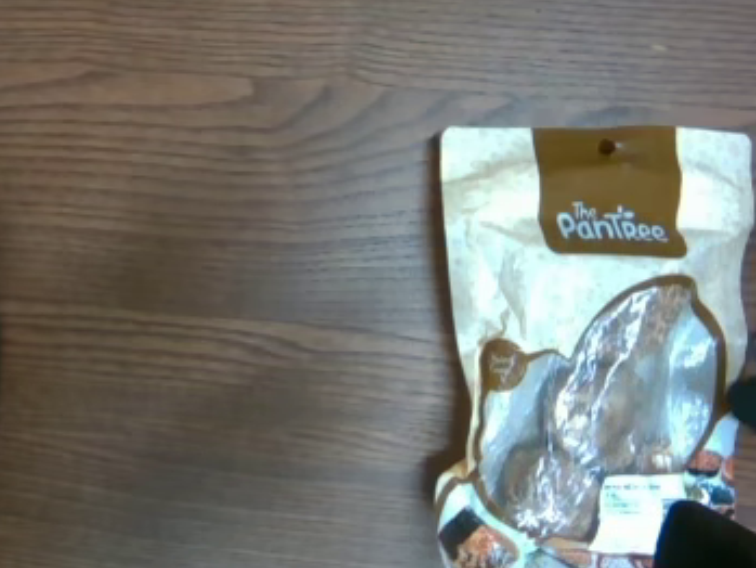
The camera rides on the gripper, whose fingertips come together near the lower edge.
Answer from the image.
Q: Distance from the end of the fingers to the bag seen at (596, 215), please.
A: approximately 11.0 in
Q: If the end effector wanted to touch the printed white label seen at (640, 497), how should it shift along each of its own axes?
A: right: 6.7 in, then down: 6.2 in, then forward: 7.1 in
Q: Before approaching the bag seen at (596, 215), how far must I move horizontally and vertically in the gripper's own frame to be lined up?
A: right: 5.8 in, then down: 1.5 in
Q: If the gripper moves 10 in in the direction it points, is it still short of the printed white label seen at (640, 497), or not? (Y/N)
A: N
